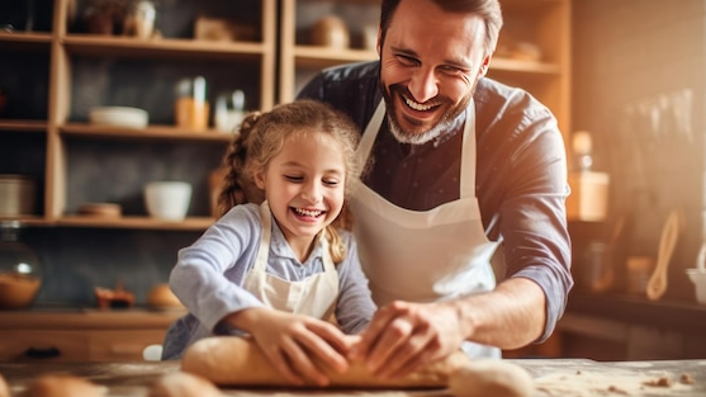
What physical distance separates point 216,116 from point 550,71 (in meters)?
1.47

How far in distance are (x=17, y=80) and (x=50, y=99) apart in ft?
1.09

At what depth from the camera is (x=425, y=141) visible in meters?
1.48

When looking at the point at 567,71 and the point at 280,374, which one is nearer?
the point at 280,374

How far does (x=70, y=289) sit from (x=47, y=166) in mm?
566

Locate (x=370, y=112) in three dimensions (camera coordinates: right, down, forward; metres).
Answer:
(0.04, -0.20, 1.59)

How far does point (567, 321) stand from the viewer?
8.69 feet

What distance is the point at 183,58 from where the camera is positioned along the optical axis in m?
2.99

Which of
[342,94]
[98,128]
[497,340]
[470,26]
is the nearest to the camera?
[497,340]

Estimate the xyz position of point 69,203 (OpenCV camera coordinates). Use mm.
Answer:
(-1239, 22, 2924)

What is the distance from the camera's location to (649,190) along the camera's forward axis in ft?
8.10

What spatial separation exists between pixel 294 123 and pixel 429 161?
0.36 m

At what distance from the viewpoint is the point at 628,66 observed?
2687 mm

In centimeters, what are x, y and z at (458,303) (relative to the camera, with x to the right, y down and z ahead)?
(15, 15, 99)

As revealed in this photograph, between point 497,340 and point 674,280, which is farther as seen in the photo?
point 674,280

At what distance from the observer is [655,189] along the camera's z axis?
96.3 inches

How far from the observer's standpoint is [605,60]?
2875 millimetres

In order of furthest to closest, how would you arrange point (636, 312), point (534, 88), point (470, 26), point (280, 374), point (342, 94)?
point (534, 88) > point (636, 312) > point (342, 94) > point (470, 26) > point (280, 374)

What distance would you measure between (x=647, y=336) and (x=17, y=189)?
7.86 ft

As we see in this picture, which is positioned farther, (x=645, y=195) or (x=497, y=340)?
(x=645, y=195)

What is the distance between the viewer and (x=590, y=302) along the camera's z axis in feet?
8.01

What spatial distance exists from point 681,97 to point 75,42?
7.47 feet

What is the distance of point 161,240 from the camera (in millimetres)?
2981
